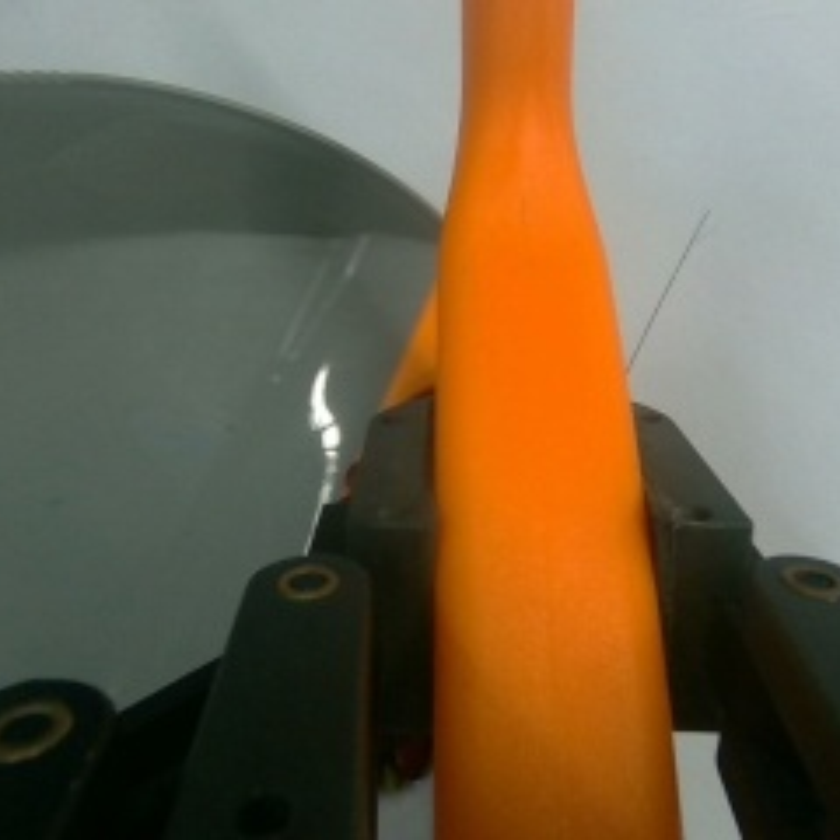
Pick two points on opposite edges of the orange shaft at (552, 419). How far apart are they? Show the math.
Actual size ≈ 2.3 cm
Opposite edges: (436, 425), (632, 416)
Apparent size = √((632 − 436)² + (425 − 416)²) = 196 px
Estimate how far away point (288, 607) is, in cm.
6.8
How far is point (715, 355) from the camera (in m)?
0.17
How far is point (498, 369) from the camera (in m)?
0.09
